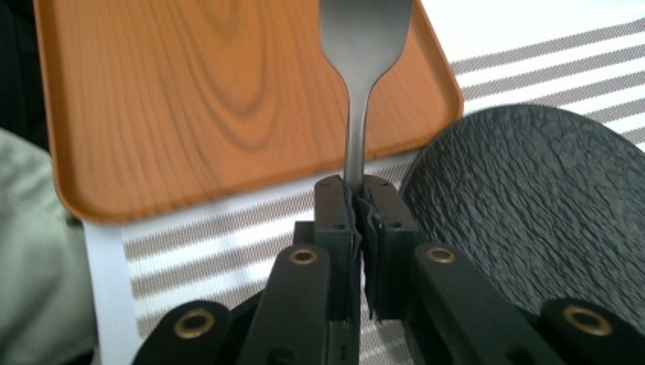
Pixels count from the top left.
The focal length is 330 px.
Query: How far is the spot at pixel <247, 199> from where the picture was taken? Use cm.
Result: 21.3 cm
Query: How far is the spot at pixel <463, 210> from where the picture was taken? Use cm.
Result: 21.4 cm
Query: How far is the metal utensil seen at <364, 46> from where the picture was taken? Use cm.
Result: 11.0 cm
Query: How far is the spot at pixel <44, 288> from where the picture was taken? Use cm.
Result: 26.3 cm
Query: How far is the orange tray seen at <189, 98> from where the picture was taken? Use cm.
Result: 22.7 cm
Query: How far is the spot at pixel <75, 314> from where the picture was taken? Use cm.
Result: 28.0 cm
